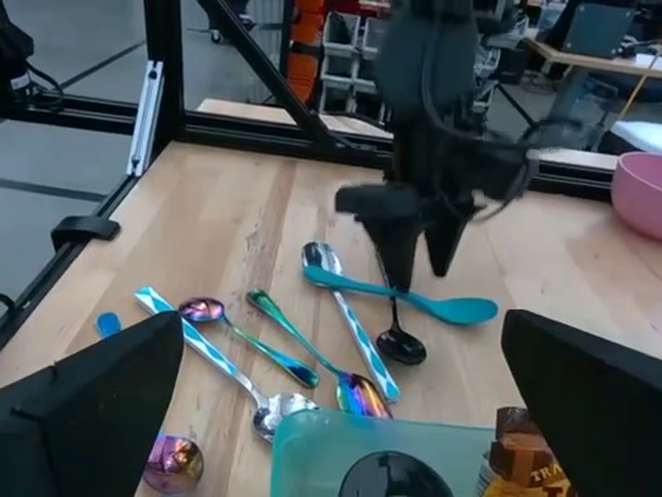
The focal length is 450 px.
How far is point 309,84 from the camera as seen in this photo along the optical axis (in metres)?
2.54

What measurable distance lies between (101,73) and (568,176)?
10.824 feet

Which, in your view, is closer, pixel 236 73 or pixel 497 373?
pixel 497 373

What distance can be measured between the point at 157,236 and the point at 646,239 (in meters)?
0.59

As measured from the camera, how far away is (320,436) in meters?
0.24

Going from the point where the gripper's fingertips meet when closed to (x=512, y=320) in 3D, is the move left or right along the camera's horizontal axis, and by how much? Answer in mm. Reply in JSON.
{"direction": "right", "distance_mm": 40}

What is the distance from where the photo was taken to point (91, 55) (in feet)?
11.14

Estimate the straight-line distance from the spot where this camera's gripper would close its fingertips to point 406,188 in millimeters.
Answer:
227

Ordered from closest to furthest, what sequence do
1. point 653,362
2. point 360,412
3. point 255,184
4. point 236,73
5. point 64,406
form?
point 64,406 → point 653,362 → point 360,412 → point 255,184 → point 236,73

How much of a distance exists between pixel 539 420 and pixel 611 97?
10.971ft

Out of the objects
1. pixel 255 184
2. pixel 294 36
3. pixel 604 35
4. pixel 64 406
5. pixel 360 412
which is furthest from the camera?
pixel 294 36

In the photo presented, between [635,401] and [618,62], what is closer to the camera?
[635,401]

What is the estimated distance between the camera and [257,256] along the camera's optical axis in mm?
445

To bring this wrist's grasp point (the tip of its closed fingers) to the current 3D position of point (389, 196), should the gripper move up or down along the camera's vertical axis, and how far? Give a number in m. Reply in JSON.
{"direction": "up", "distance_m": 0.055}

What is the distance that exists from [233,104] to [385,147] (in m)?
0.28

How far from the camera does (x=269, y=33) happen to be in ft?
8.22

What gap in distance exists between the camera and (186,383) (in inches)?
12.39

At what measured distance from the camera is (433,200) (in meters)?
0.37

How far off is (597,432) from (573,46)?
7.514 ft

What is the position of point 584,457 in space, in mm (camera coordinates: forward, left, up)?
(85, -46, -38)

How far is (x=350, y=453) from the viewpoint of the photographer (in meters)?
0.25

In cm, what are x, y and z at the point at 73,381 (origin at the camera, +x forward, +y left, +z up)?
(6.6, 4.0, -2.1)

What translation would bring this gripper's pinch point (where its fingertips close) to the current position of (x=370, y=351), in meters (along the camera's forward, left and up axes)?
(0.246, -0.028, -0.062)

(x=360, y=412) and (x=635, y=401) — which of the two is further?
(x=360, y=412)

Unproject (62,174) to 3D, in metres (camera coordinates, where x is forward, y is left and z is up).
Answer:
(2.002, 1.261, 0.347)

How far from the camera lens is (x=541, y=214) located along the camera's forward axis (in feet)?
1.98

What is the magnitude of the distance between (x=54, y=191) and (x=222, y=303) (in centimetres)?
191.1
